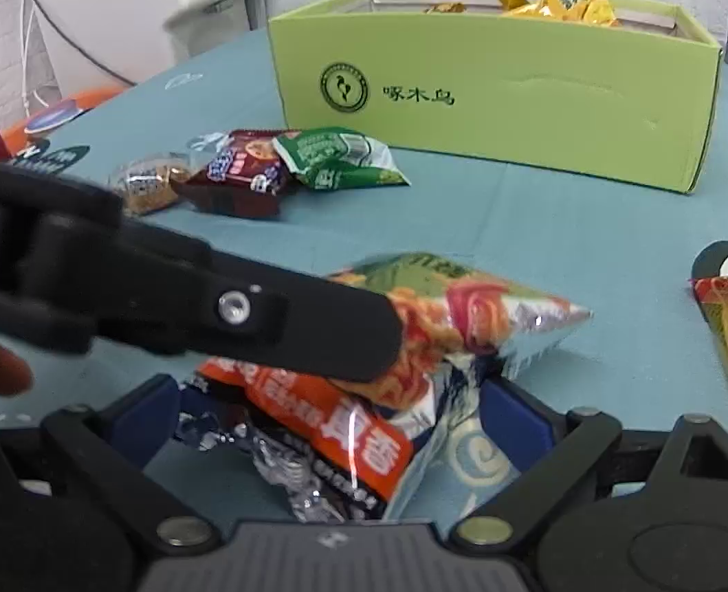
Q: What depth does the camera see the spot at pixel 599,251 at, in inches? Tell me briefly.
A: From the viewpoint of this photo, the spot at pixel 599,251 is 9.1 in away.
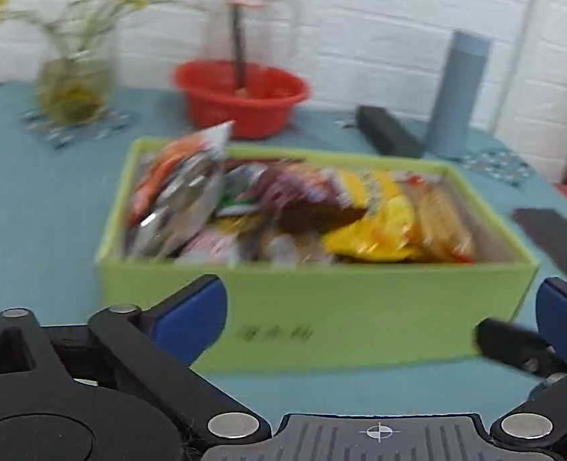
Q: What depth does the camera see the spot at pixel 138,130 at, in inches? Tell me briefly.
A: From the viewpoint of this photo, the spot at pixel 138,130 is 24.4 in away.
